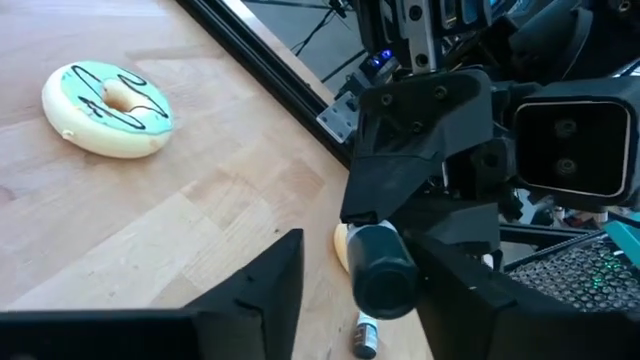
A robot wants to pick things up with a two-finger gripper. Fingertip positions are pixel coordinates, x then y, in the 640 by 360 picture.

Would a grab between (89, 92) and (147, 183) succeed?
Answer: No

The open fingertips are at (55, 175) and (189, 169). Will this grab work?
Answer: No

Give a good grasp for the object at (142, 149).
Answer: [[34, 91], [170, 142]]

